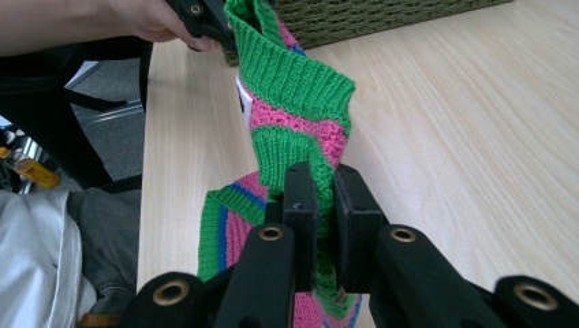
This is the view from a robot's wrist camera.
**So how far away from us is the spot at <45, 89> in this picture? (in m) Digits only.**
0.368

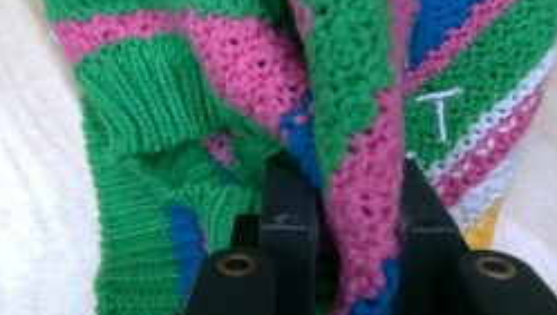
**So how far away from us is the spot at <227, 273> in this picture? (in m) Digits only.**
0.067

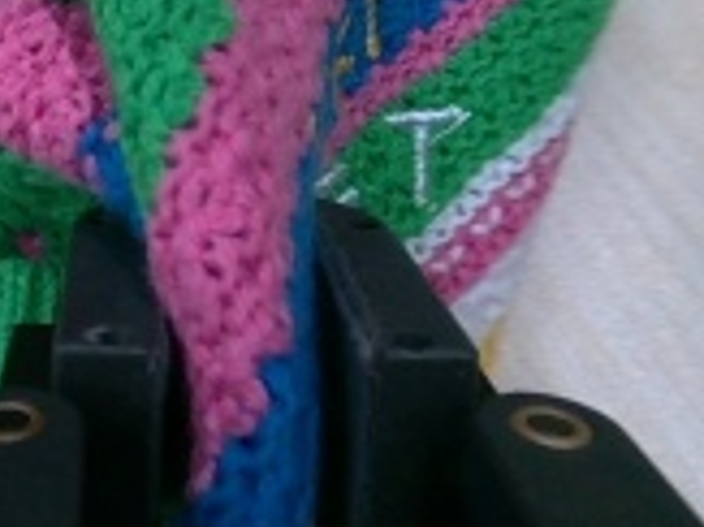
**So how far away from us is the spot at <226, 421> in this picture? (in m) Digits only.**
0.076

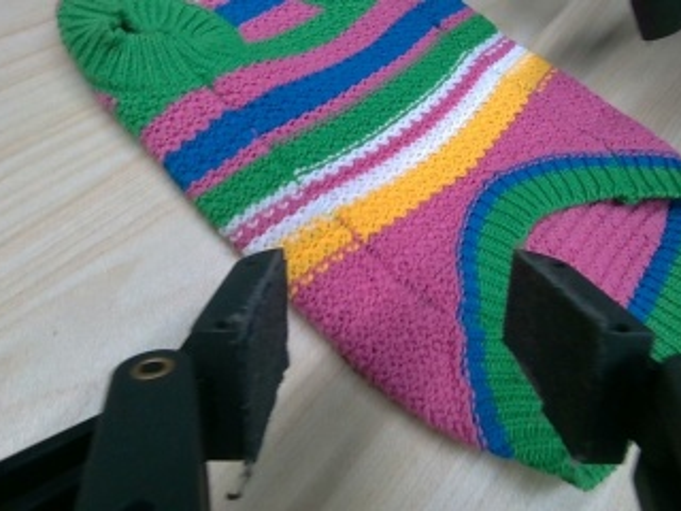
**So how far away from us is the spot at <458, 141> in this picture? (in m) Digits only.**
0.179

